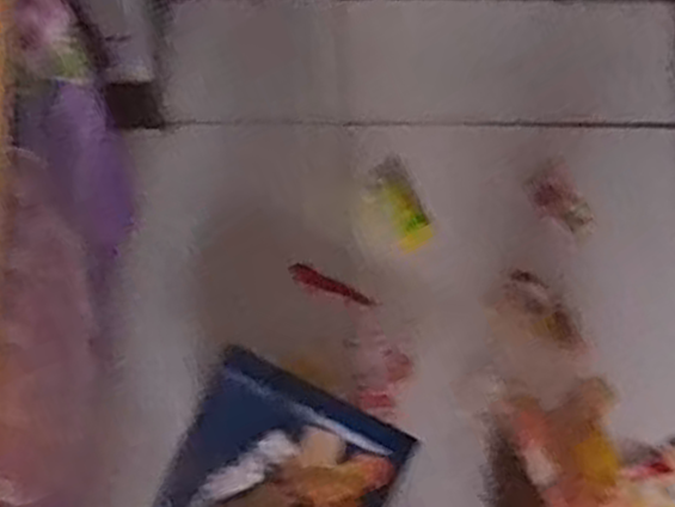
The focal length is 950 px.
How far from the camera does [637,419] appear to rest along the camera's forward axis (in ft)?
4.11

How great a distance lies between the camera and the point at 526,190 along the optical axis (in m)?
1.34

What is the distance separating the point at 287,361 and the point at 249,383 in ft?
0.64

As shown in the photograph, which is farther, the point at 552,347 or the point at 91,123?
the point at 552,347

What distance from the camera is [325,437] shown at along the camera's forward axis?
1.07 meters

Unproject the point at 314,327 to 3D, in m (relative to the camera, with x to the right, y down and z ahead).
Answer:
(-0.031, 0.101, 1.287)

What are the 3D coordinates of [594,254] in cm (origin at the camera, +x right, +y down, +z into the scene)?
(35.5, 0.2, 132.3)

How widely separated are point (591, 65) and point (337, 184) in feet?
1.32

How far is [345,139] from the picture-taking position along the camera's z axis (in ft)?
4.36

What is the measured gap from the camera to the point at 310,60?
1340 millimetres

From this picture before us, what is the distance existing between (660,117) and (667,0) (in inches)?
7.13

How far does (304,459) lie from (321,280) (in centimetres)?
31.2

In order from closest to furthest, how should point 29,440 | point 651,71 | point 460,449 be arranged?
point 29,440 → point 460,449 → point 651,71

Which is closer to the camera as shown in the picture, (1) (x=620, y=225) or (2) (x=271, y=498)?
(2) (x=271, y=498)

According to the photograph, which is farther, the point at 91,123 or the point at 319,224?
the point at 319,224

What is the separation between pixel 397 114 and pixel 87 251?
56.3 cm

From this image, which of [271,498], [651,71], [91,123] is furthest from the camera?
[651,71]

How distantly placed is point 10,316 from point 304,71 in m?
0.71

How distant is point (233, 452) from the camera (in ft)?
3.44

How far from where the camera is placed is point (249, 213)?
1304mm

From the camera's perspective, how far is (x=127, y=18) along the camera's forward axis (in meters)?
1.11

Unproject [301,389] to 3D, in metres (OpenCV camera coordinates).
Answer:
(-0.041, 0.157, 1.087)

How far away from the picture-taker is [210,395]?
106.0 centimetres
